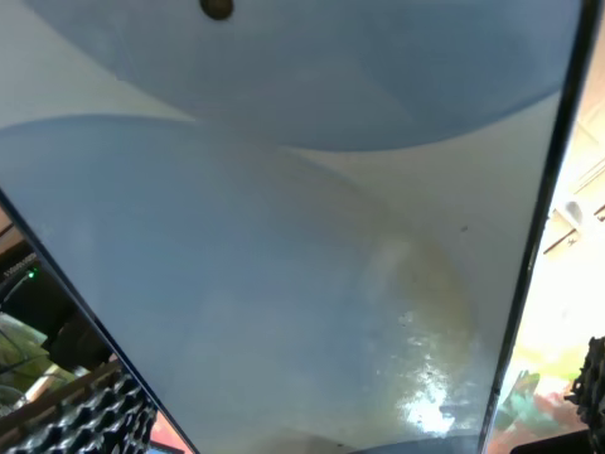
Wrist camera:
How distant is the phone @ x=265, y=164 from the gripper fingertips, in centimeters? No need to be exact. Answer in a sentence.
Measured from the fingertips, the phone @ x=265, y=164 is 6 centimetres away.
